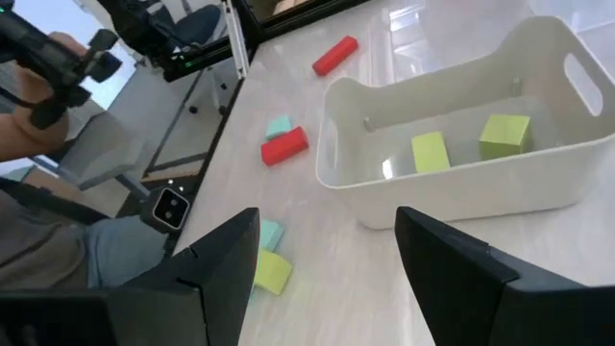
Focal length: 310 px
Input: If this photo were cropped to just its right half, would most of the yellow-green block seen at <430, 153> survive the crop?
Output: yes
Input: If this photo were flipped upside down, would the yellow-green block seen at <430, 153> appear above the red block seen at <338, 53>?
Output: yes
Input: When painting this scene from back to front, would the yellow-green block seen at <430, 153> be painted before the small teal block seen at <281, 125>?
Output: no
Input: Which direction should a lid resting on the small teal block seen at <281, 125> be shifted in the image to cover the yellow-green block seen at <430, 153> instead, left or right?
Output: right
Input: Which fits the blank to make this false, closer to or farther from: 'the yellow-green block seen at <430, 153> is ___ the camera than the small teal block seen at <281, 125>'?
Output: farther from
